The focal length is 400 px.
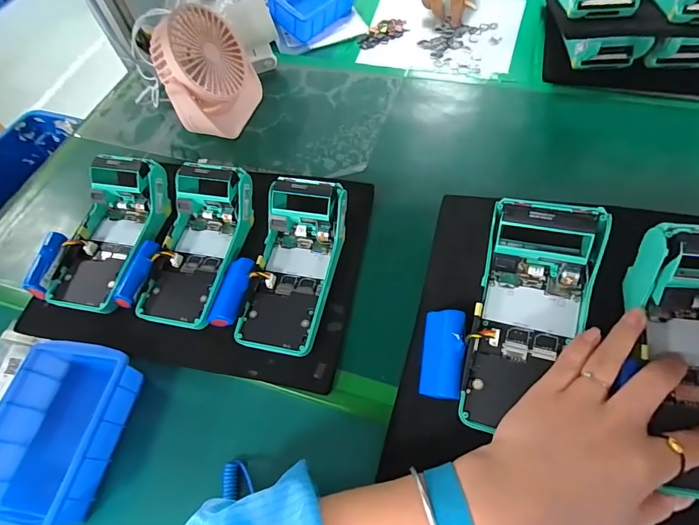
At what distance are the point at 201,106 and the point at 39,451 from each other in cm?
39.6

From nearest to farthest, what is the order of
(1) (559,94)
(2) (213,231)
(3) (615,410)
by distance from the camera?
(3) (615,410)
(2) (213,231)
(1) (559,94)

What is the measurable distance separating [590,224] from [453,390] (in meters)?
0.15

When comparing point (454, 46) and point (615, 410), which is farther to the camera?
point (454, 46)

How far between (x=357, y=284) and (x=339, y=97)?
0.30 meters

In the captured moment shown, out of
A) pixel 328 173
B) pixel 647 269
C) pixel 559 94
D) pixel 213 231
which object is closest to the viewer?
pixel 647 269

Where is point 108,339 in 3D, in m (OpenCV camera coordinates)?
(-0.229, 0.073, 0.381)

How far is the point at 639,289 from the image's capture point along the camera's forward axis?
0.928ft

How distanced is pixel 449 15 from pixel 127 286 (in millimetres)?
621

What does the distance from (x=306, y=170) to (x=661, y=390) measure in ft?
1.33

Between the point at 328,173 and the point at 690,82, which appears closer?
the point at 328,173

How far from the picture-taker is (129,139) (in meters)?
0.54

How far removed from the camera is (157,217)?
1.468 ft

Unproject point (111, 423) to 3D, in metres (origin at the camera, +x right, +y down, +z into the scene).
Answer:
(-0.204, 0.137, 0.343)

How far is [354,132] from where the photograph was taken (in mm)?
530

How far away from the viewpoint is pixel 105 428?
13.14 inches

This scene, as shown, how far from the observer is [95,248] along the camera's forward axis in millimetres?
430

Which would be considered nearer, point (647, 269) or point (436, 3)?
point (647, 269)

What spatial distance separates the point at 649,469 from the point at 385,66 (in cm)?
58.7

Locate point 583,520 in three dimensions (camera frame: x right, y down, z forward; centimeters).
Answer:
(13.0, 14.4, 22.4)

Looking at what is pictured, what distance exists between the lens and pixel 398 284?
46.0 centimetres

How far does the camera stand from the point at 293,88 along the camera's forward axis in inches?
23.39

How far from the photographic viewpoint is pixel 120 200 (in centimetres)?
44.4
